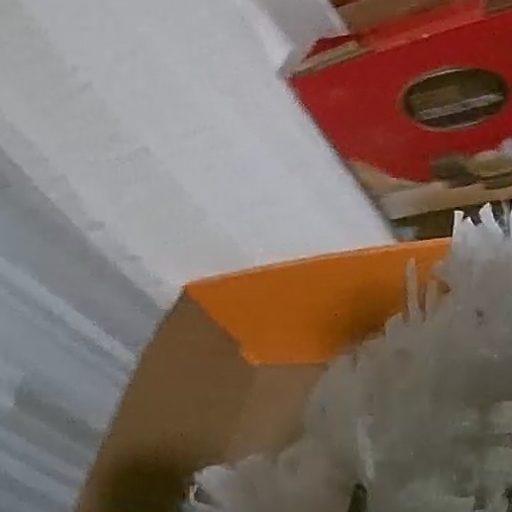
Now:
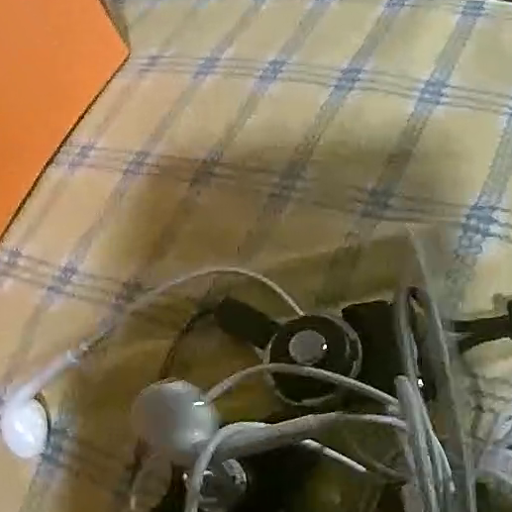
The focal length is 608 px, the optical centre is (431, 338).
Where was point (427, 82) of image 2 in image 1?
out of view
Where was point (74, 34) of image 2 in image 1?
out of view
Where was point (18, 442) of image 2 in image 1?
out of view
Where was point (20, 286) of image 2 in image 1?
out of view
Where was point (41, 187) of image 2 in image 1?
out of view
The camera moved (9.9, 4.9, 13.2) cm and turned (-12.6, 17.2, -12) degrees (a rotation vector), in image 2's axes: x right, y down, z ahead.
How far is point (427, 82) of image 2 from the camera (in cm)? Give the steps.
Match in image 1: out of view, so can't triangulate
Estimated depth ≈ 18.1 cm
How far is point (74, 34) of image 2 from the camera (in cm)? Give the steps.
Match in image 1: out of view, so can't triangulate
Estimated depth ≈ 17.1 cm
